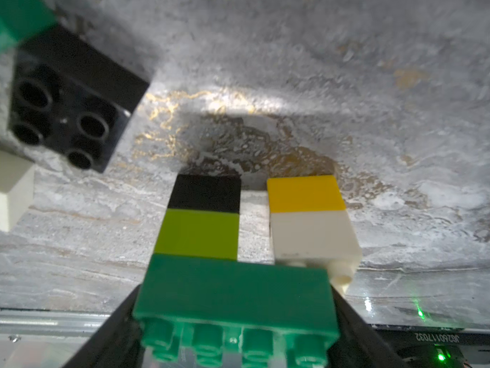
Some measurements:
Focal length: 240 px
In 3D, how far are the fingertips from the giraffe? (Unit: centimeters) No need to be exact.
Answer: 2 centimeters.
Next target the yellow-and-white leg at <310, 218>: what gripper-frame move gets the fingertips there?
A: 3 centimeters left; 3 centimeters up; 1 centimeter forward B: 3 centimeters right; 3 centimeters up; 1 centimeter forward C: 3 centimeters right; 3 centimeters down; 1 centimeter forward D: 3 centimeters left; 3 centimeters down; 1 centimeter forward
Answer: B
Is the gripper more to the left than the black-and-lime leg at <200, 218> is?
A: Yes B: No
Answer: B
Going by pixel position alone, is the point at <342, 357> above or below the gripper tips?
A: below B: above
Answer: A
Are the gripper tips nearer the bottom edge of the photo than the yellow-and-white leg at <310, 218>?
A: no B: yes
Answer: B
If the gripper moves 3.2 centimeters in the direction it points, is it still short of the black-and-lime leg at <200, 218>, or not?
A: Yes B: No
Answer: B
